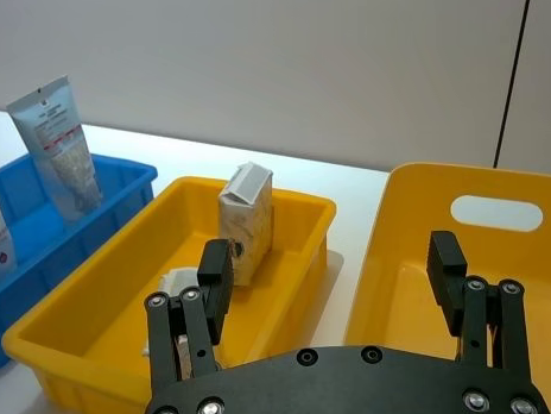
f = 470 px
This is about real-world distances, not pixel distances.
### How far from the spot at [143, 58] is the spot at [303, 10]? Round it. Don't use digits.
Twenty-six centimetres.

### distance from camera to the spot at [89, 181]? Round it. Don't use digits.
Fifty-one centimetres.

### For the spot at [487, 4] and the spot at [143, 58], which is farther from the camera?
The spot at [143, 58].

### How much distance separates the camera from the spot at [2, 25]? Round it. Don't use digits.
Seventy-four centimetres.

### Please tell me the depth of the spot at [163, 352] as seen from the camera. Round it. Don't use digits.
Fifteen centimetres.

